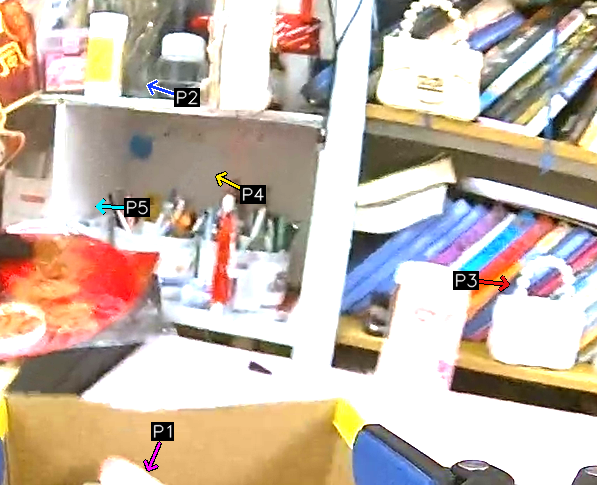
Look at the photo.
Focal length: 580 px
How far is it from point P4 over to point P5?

9 inches

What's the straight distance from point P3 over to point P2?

23 inches

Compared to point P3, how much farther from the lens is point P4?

10 inches

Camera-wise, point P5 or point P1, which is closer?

point P1

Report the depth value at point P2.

33 inches

